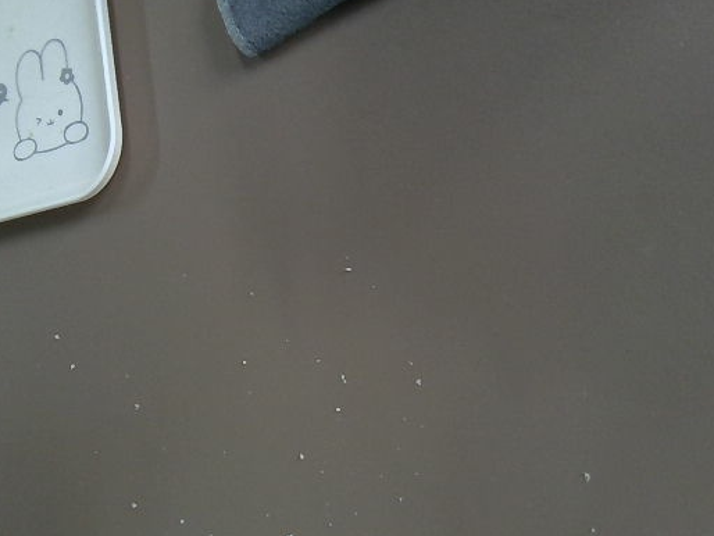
> Which object lies further away from the lens, point (559, 88) or point (110, 333)? Reply in plain English.
Comparing point (110, 333) and point (559, 88), the more distant object is point (110, 333).
> Which object lies further away from the lens, point (650, 356) or point (246, 128)? Reply in plain English.
Seen from the camera, of point (650, 356) and point (246, 128) the further one is point (246, 128).
> Please determine how far apart point (82, 99) and point (413, 475) are. (Unit: mm) Reply in plain English.
Measured in 3D, the distance from point (82, 99) to point (413, 475) is 273mm.
> If you measured straight from point (246, 128) to point (650, 356) with a ruler, what would you get? (Unit: mm) Reply in plain English.
In the real scene, point (246, 128) and point (650, 356) are separated by 210mm, point to point.
> Measured from the camera, is point (413, 475) farther than point (82, 99)? Write 1 for yes and 0 for no.
0
> Tell me the distance from the viewpoint to point (375, 170). (Unit: mm) Reply in plain English.
Point (375, 170) has a depth from the camera of 295mm.
